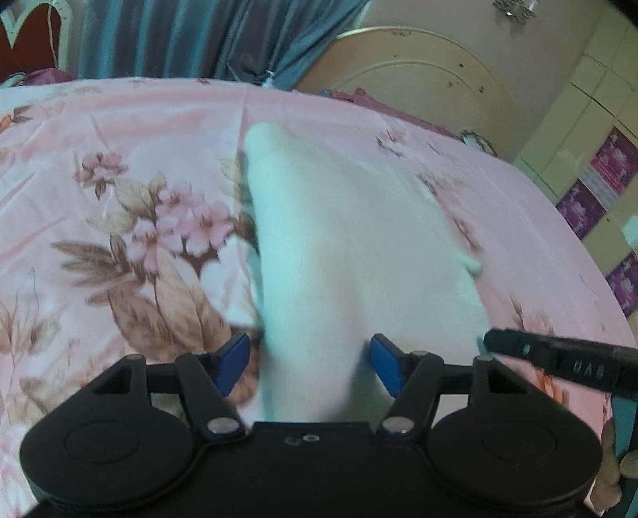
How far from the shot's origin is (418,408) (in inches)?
2.67

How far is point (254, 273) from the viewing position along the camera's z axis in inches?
7.31

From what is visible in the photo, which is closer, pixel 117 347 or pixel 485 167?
pixel 117 347

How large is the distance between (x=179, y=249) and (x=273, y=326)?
80 mm

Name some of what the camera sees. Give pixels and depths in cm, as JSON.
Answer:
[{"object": "pink flowery bed sheet", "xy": [119, 132], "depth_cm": 22.7}]

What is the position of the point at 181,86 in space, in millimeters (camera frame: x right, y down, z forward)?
(-182, -257, 325)

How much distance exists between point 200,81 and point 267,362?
16.52 inches

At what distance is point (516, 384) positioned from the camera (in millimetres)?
72

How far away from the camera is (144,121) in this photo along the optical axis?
250 millimetres

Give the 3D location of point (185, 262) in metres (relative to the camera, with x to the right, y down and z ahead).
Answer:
(-0.078, -0.005, 0.172)

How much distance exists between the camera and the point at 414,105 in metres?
1.561

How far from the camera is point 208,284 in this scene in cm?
16.9

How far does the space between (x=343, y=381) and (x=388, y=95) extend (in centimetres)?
178.1

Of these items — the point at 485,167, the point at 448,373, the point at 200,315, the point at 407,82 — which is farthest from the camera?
the point at 407,82

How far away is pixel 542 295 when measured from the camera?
327mm

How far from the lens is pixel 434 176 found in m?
0.414

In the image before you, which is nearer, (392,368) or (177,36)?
(392,368)

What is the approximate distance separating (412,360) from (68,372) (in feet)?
0.531
